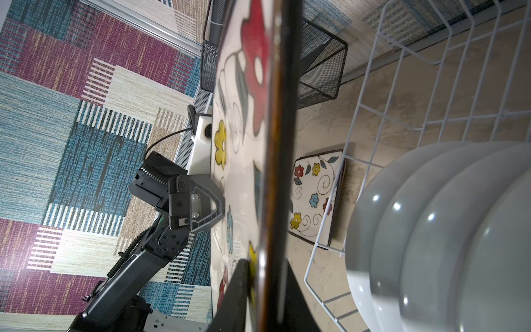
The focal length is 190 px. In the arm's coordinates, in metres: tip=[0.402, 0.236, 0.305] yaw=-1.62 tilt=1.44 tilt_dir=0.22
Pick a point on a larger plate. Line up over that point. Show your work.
Larger plate: pixel (450, 219)
Going straight down, the gripper lands at: (400, 296)
Offset right in the picture ~ 0.055 m
Offset up in the picture ~ 0.027 m
Picture right, in the arm's axes = (cos(yaw), sin(yaw)) = (cos(-1.62), sin(-1.62)) = (-0.049, -0.999)
Picture up, in the arm's axes = (-sin(yaw), cos(yaw)) = (0.999, -0.049)
Move = offset right * picture right + offset up * picture up = 0.055 * (-0.049, -0.999) + 0.027 * (0.999, -0.049) = (0.024, -0.056) m
Goal = tip + move = (0.402, 0.236) + (0.024, -0.056) = (0.426, 0.180) m
Length of the move = sqrt(0.024**2 + (-0.056)**2) = 0.061 m
Lined up to begin with (within 0.02 m)? 0.061 >= 0.02, so no
